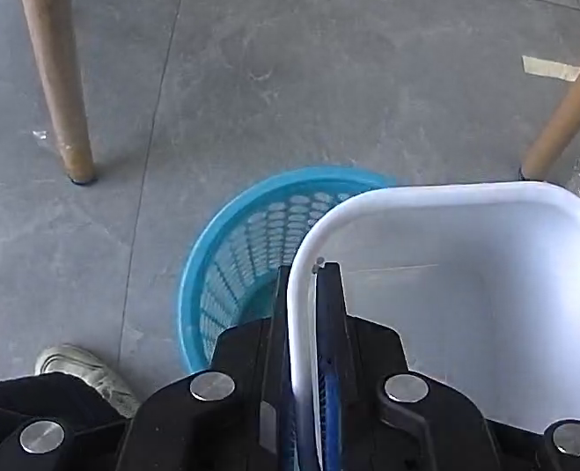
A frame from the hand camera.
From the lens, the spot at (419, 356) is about 14.3 cm away.
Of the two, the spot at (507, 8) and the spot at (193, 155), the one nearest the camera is the spot at (193, 155).
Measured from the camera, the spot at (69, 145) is 60.4 cm away.
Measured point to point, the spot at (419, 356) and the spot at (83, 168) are 61.8 cm apart.
